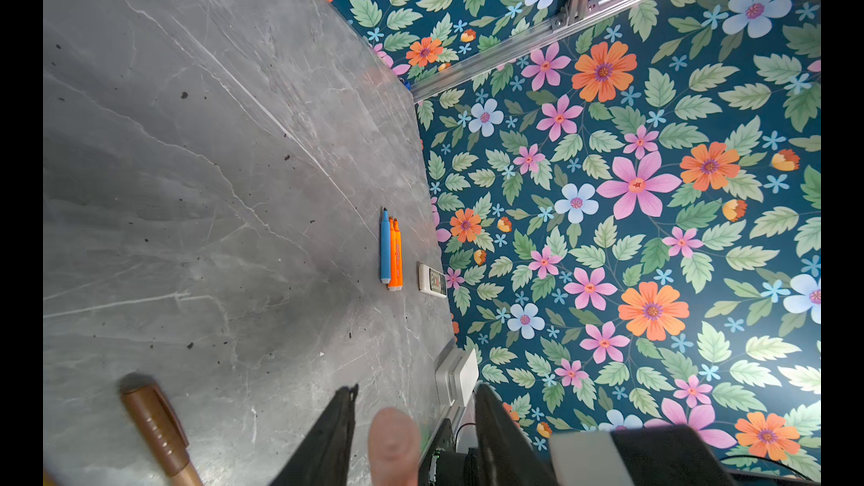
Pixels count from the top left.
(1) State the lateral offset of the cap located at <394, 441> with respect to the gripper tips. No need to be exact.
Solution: left by 3 cm
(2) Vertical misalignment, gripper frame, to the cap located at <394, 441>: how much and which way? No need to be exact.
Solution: down by 33 cm
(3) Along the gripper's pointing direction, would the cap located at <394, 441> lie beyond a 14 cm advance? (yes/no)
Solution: yes
